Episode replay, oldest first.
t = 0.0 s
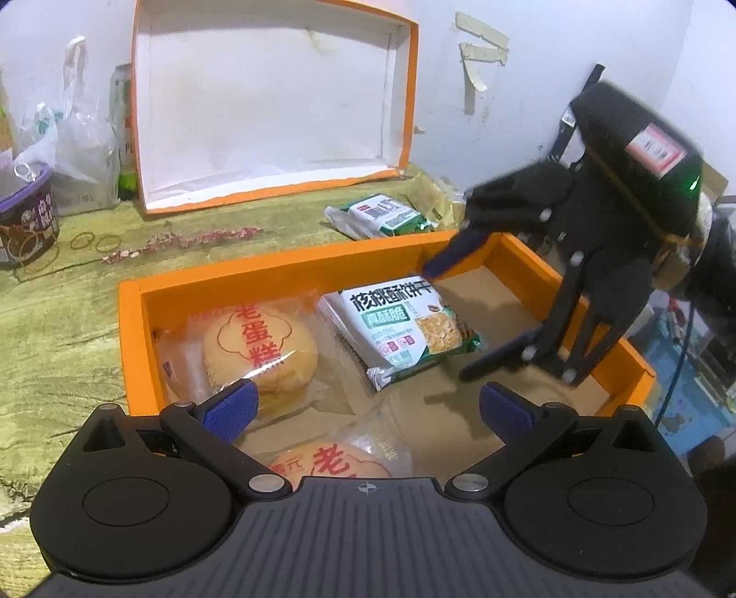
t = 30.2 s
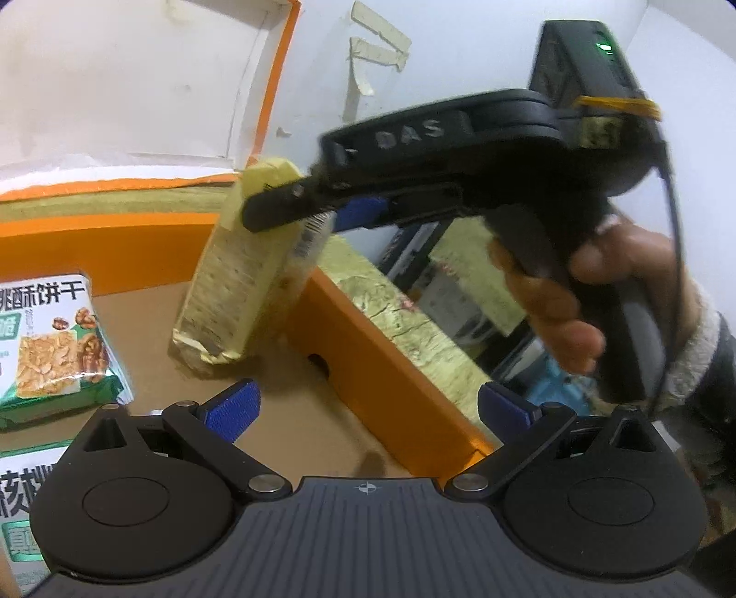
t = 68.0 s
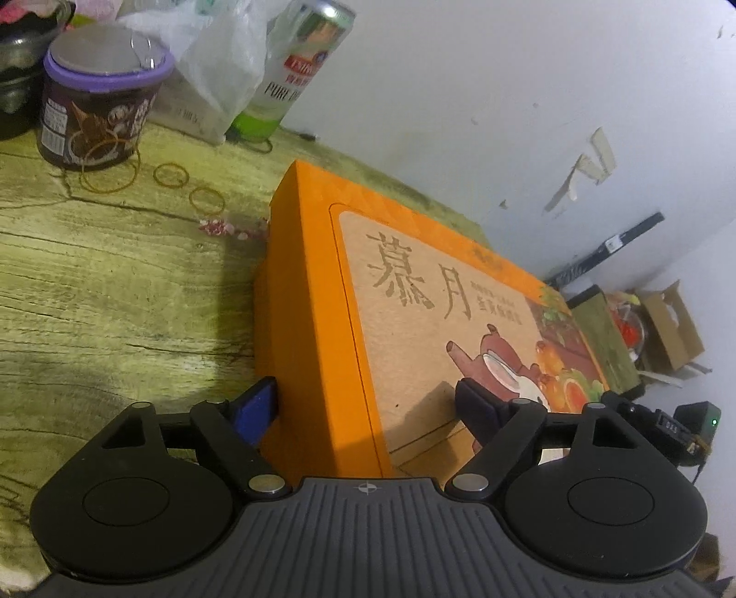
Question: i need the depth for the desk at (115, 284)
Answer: around 164 millimeters

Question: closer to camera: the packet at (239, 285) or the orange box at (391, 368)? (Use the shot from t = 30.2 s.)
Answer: the packet

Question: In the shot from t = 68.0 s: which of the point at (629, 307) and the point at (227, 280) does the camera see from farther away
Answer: the point at (629, 307)

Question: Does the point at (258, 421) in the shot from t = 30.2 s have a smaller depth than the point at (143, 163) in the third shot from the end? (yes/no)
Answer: yes

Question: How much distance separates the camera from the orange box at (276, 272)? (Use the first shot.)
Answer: around 237 millimeters

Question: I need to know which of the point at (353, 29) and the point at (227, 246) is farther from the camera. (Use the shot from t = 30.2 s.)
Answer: the point at (353, 29)

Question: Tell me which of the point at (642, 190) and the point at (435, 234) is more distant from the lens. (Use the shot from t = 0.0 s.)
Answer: the point at (435, 234)

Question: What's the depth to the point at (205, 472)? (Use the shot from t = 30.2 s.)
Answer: around 61 millimeters

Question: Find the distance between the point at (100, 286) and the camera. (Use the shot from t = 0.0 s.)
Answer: around 241 millimeters

